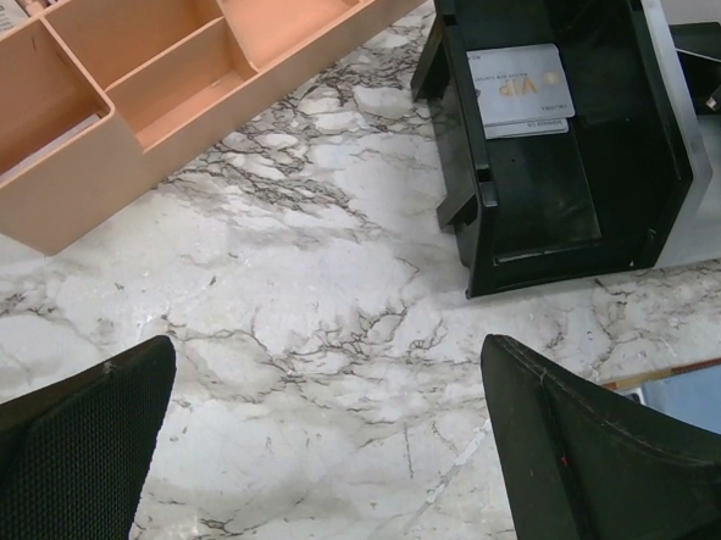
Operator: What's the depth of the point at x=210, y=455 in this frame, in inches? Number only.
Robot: 11.9
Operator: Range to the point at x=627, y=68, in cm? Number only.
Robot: 31.1
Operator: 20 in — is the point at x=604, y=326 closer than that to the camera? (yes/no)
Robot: Yes.
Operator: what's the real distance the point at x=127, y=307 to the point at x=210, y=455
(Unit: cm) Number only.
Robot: 10.0
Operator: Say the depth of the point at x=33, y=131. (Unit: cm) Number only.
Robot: 30.4
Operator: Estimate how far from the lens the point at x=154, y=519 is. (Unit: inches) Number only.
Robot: 11.5
